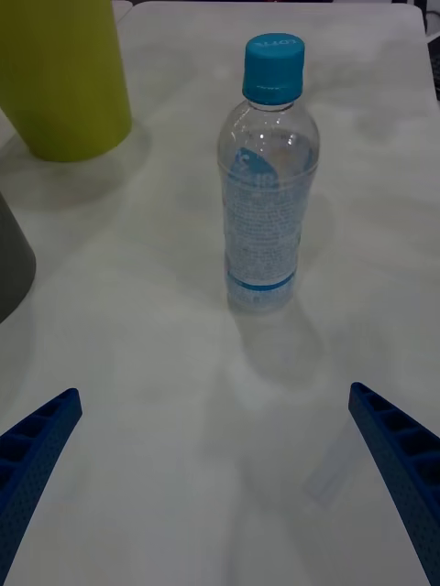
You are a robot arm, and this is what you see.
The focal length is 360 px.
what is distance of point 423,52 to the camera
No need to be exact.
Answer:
Approx. 60 cm.
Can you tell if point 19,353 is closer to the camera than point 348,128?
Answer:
Yes.
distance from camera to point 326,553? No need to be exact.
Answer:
Approx. 23 cm.
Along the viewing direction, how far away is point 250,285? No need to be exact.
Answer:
Approx. 30 cm.
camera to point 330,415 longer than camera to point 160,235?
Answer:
No.
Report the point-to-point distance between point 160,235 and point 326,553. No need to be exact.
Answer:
Approx. 32 cm.
